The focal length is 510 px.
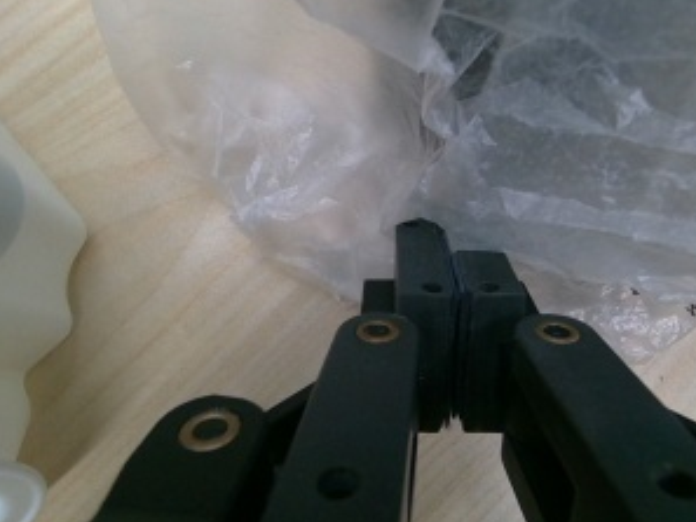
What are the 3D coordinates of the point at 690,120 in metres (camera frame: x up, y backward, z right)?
(0.032, -0.107, 0.078)

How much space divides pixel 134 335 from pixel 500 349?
8.3cm

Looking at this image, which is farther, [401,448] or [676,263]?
[676,263]

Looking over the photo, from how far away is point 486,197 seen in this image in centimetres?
10.4

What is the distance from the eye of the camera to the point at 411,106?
10.9cm

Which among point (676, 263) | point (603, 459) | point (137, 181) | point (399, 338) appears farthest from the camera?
point (137, 181)

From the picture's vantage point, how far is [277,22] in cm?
11.5

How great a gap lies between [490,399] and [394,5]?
3.38 inches

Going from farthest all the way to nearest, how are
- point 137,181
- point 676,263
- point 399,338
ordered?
point 137,181 → point 676,263 → point 399,338

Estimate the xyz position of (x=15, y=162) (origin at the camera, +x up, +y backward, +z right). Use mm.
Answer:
(21, -118, -72)

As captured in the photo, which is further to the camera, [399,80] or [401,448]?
[399,80]

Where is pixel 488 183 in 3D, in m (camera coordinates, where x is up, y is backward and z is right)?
(0.016, -0.105, 0.030)

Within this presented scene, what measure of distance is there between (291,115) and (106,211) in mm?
52

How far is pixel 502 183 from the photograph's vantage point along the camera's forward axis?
0.346 feet

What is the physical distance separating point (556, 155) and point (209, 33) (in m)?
0.081

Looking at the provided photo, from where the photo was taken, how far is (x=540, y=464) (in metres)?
0.069

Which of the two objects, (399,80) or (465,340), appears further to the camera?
(399,80)

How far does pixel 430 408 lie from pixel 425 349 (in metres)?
0.010

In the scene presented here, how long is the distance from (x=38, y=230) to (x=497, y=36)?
104 millimetres

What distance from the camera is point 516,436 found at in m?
0.076

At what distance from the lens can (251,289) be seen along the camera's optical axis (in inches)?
4.79

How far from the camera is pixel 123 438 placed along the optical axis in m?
0.116

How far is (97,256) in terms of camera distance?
12.5cm
